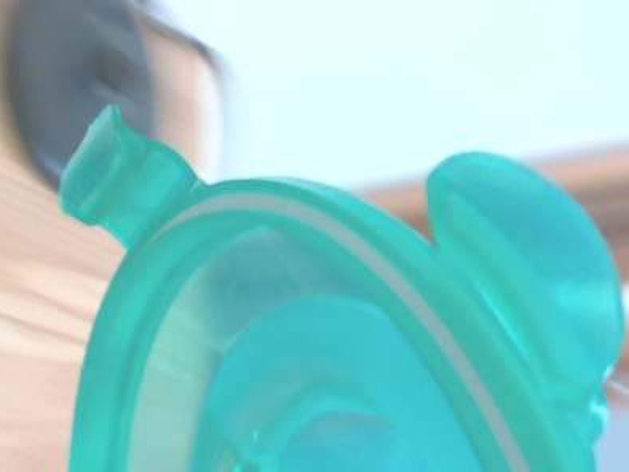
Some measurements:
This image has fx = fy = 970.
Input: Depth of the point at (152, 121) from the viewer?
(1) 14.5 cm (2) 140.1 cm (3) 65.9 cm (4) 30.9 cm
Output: (3) 65.9 cm
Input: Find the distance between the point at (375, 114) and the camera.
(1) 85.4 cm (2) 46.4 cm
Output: (1) 85.4 cm
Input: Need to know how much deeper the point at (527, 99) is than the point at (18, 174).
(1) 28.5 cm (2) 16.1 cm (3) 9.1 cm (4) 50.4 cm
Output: (1) 28.5 cm
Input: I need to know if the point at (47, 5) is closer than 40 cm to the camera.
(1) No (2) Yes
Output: (1) No
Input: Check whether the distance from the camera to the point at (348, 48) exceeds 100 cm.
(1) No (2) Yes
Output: (1) No
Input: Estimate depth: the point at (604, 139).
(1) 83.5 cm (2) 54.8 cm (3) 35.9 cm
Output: (1) 83.5 cm
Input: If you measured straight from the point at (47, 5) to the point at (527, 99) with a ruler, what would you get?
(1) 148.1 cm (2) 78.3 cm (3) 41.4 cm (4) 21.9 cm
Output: (3) 41.4 cm
